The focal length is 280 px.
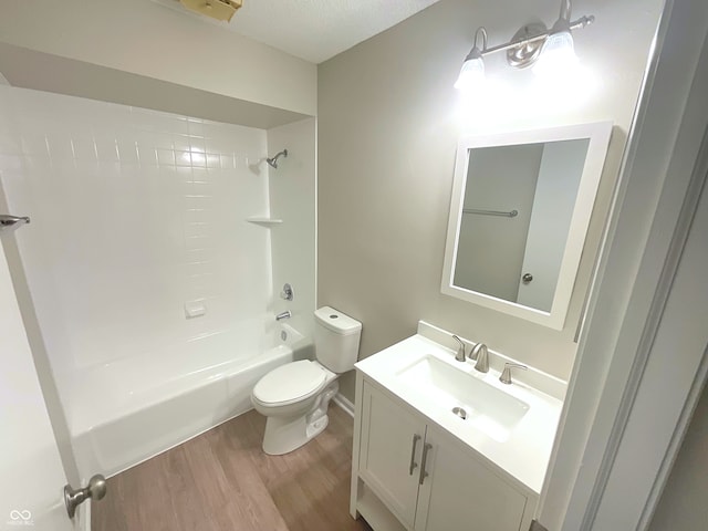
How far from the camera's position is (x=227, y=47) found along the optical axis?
1495mm

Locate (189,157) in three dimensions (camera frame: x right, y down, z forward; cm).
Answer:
(-122, -80, 212)

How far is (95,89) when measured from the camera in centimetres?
154

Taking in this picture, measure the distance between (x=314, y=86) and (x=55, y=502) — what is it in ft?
6.92

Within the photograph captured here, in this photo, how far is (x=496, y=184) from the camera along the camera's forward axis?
1.21 m

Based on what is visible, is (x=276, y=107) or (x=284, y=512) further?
(x=276, y=107)

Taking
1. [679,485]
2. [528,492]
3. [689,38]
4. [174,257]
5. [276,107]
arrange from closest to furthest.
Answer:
[689,38], [679,485], [528,492], [276,107], [174,257]

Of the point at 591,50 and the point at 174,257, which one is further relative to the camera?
the point at 174,257

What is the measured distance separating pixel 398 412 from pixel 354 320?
2.76 feet

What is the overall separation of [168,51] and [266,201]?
1.27 metres

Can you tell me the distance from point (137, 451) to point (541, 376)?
218cm

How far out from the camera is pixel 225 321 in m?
2.53

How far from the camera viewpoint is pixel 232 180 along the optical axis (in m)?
2.33

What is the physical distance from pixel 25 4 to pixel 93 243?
1.24 meters

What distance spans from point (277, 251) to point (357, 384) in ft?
5.36

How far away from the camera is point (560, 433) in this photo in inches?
16.4

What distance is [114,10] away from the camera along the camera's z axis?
1213 mm

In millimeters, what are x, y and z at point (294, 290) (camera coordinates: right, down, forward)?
(-507, 213, 2436)

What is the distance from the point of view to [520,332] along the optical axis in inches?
45.6

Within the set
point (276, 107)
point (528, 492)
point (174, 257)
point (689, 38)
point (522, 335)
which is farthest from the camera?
point (174, 257)

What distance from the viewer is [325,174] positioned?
1.91 meters

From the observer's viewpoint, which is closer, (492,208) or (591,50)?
(591,50)

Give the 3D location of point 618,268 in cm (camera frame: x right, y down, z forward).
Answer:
(32, 0, 34)
